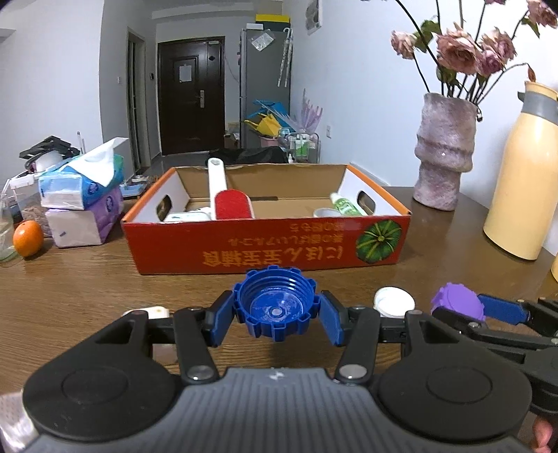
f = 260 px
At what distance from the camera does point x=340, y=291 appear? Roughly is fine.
268 mm
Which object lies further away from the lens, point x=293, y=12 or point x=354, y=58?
point x=293, y=12
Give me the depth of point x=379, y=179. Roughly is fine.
1170 mm
